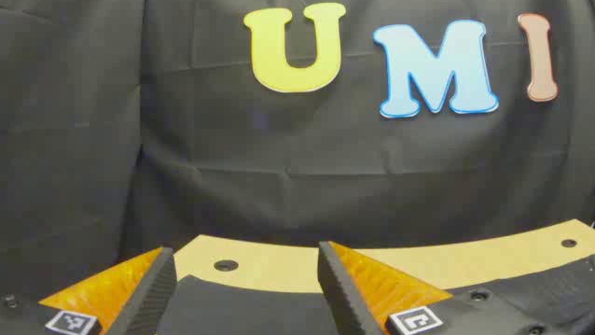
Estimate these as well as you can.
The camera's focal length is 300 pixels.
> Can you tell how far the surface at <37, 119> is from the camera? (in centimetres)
44.9
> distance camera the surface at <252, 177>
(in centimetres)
62.5
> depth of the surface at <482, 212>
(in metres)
0.552
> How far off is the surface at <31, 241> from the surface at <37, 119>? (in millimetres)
334
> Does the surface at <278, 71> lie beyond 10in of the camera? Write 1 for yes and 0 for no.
1
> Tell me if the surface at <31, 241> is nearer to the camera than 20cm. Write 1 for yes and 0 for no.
0
